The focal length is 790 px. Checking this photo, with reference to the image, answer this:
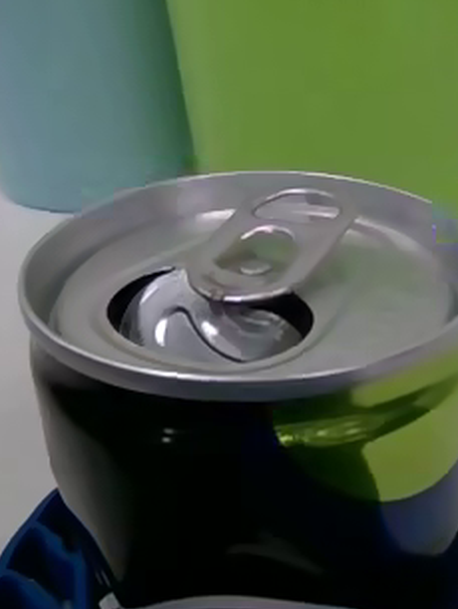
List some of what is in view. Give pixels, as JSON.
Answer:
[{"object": "can", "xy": [261, 438]}]

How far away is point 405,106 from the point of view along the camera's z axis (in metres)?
0.282

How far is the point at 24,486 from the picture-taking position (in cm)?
26.4

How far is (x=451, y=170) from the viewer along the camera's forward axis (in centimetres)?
30.3

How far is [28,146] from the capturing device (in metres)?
0.410

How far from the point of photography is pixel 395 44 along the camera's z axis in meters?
0.269

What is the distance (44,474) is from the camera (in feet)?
0.878

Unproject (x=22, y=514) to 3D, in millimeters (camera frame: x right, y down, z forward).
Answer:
(-64, 65, 255)

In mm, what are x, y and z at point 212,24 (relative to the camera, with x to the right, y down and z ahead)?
(-6, -105, 287)

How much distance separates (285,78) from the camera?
0.282 m

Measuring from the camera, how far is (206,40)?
0.294 m
